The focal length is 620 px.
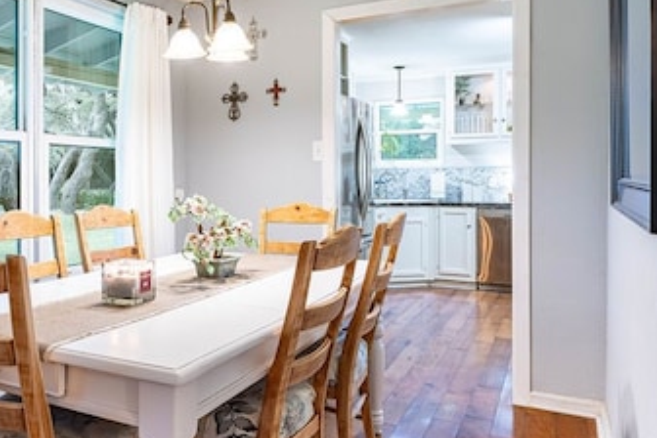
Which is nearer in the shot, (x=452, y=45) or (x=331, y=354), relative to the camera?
(x=331, y=354)

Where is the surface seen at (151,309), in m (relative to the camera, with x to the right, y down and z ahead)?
(-0.51, 0.26, 1.73)

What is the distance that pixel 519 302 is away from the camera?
322cm

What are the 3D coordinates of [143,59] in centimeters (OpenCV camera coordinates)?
(-104, -90, 332)

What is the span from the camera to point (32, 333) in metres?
1.17

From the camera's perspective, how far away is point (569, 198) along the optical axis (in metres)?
3.13

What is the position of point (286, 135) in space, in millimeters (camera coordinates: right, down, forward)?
(-260, -499, 3689)

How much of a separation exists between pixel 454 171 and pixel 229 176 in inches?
152

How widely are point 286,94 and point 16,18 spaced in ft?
5.16

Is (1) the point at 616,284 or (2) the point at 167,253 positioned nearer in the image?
(1) the point at 616,284

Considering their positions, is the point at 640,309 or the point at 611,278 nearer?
the point at 640,309

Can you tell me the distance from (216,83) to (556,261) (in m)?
2.14

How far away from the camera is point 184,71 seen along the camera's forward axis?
12.7ft

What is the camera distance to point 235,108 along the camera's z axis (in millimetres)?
3775

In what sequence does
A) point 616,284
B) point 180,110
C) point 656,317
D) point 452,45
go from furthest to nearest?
point 452,45, point 180,110, point 616,284, point 656,317

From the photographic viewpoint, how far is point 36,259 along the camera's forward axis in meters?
2.83

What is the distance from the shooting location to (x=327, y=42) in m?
3.55

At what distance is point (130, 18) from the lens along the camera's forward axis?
3.25 metres

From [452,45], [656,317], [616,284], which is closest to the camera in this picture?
[656,317]

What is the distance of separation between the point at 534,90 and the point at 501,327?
2.15 meters

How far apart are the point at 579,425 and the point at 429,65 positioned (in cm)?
443

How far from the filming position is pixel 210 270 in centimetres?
223

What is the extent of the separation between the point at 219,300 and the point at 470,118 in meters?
5.40
